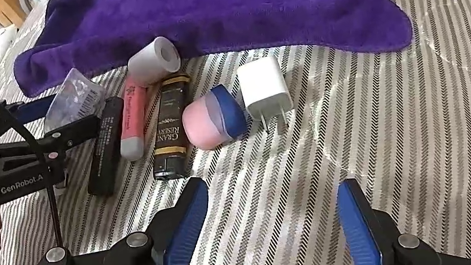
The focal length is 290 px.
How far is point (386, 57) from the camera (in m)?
0.186
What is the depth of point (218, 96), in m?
0.175
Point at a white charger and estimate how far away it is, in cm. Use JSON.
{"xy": [265, 87], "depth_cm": 16.6}
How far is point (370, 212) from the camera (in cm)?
8.9
